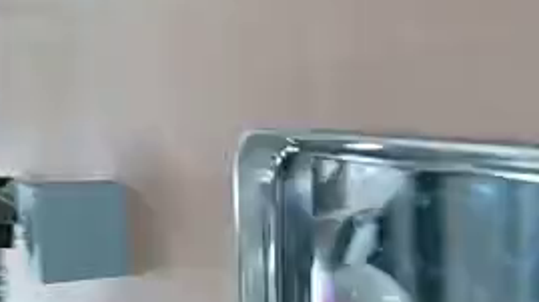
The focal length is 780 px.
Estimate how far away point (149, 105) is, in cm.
64.4
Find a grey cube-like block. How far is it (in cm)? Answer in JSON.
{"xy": [73, 219], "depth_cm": 71.1}
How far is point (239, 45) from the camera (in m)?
0.468
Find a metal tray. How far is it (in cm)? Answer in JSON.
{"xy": [447, 273], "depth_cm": 30.5}
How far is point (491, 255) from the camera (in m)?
0.280
